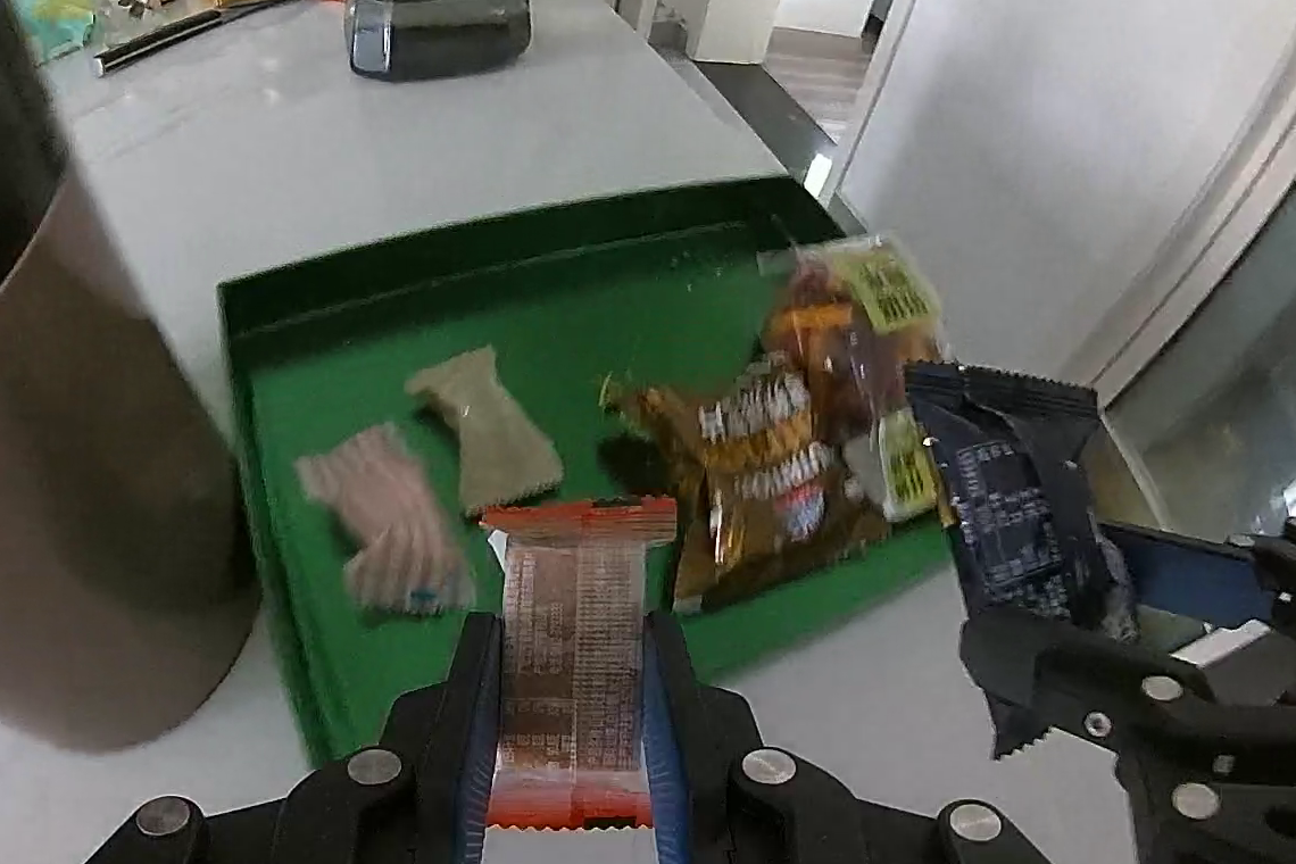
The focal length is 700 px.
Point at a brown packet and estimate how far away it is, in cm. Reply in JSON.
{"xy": [771, 500], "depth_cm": 23.8}
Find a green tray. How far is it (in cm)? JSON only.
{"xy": [650, 284], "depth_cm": 33.0}
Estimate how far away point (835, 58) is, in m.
2.29
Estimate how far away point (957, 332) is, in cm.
132.6
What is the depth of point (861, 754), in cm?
22.2
